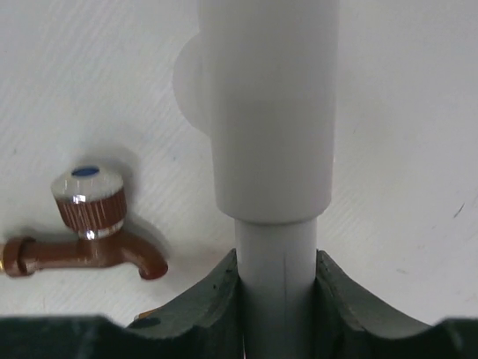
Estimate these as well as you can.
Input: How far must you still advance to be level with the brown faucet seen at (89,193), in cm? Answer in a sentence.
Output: Along where the gripper points, the separation between its tips and the brown faucet seen at (89,193) is 5.2 centimeters.
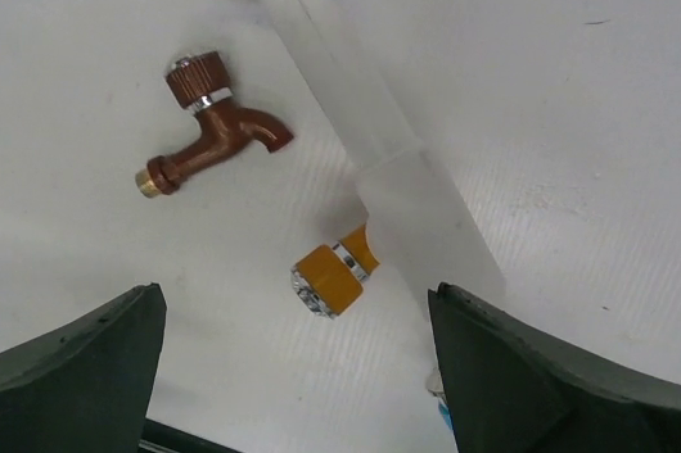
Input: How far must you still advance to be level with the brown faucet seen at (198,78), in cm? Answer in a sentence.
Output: Along where the gripper points, the separation between its tips and the brown faucet seen at (198,78) is 18.4 centimeters.
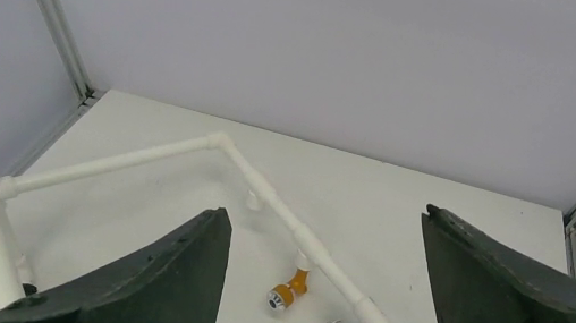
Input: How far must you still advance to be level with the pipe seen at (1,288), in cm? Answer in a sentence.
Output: Along where the gripper points, the separation between its tips and the pipe seen at (1,288) is 8.6 centimeters.
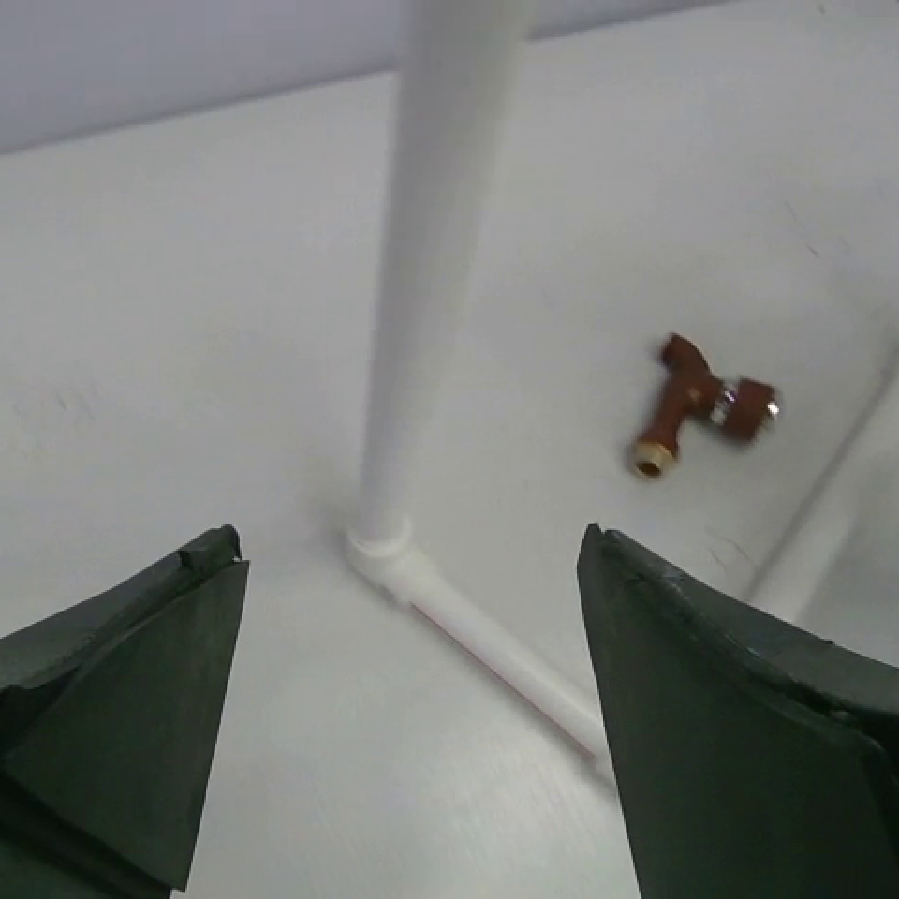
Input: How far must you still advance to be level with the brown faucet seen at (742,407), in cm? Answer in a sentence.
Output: Along where the gripper points, the separation between its tips and the brown faucet seen at (742,407) is 23.5 centimeters.
